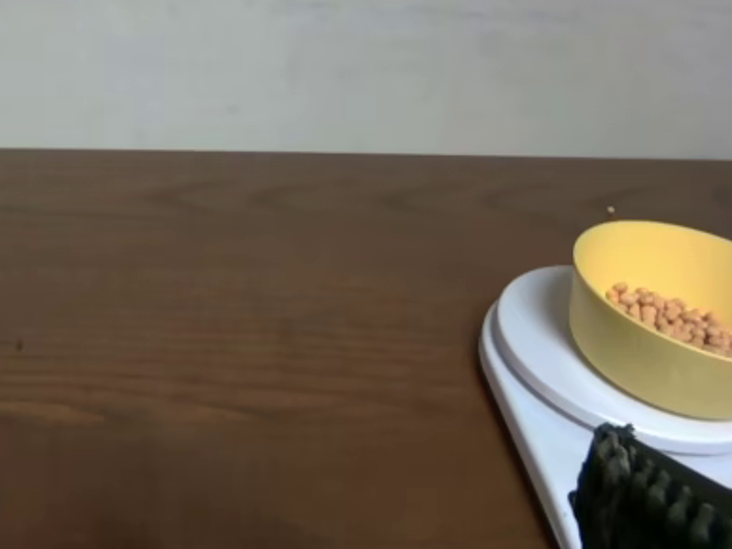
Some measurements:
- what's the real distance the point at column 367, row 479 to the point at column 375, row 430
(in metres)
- 0.031 meters
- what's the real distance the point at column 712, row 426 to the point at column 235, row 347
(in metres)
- 0.242 meters
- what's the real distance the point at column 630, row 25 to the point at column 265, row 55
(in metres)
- 0.353 meters
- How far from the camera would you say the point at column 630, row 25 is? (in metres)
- 0.616 meters
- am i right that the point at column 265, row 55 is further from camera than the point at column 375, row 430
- yep
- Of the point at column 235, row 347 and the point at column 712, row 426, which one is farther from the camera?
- the point at column 235, row 347
